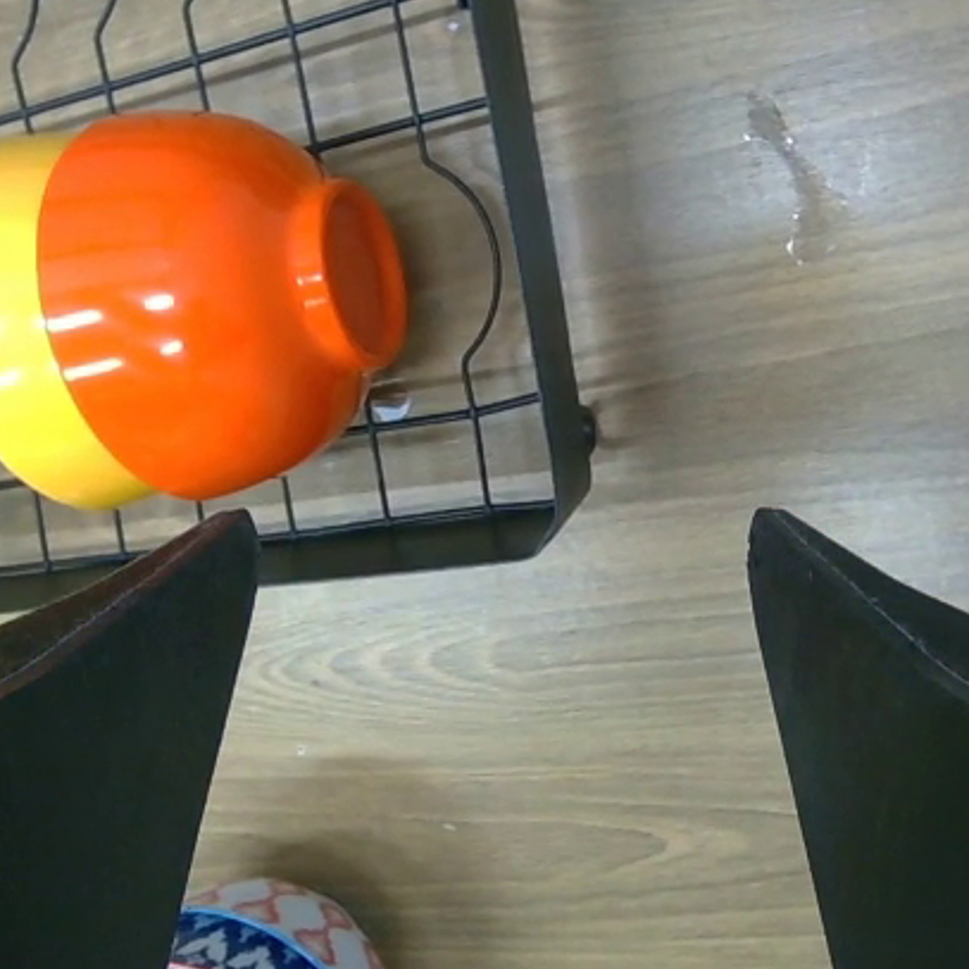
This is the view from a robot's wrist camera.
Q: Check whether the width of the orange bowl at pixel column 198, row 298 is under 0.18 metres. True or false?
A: True
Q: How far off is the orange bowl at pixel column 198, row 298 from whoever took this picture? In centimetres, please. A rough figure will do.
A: About 22 centimetres from the camera.
